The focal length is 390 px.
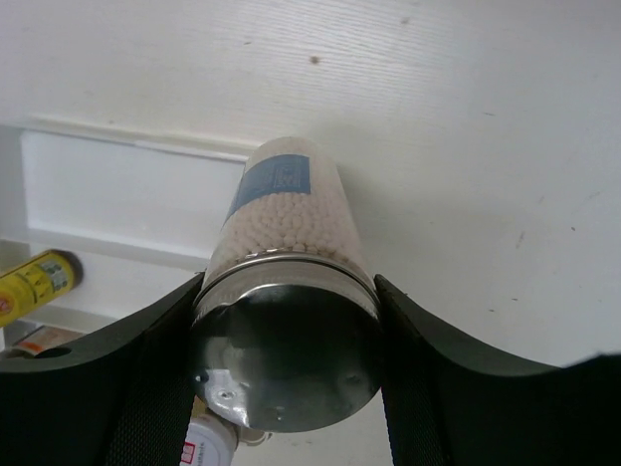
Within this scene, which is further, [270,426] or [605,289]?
[605,289]

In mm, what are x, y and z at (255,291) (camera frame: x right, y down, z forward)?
(-14, 15, 97)

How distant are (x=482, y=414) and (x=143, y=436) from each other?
0.072 meters

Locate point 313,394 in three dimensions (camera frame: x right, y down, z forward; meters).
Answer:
(0.001, 0.045, 0.107)

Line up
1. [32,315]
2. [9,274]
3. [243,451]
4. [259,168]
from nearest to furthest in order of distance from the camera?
[259,168]
[9,274]
[32,315]
[243,451]

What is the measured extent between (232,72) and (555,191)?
0.282m

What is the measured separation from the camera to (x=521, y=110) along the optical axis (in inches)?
11.94

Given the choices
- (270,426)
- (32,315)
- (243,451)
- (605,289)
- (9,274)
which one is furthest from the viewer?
(243,451)

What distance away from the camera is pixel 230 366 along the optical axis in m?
0.103

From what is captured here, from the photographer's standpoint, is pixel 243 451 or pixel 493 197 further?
pixel 243 451

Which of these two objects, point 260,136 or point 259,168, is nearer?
point 259,168

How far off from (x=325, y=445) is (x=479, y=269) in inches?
9.73

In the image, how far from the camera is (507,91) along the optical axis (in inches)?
11.84

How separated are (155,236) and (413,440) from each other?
32.0 cm

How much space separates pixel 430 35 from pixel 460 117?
0.066m

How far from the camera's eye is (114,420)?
0.239ft

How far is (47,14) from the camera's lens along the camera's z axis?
31.6 cm

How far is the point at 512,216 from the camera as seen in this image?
32.8 centimetres

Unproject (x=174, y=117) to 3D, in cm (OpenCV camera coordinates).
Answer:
(-11.6, -9.8, 33.1)

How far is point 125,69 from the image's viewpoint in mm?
322

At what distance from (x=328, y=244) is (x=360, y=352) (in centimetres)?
3.3

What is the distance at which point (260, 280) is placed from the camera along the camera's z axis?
0.325 ft

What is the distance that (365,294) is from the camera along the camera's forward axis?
4.26 inches
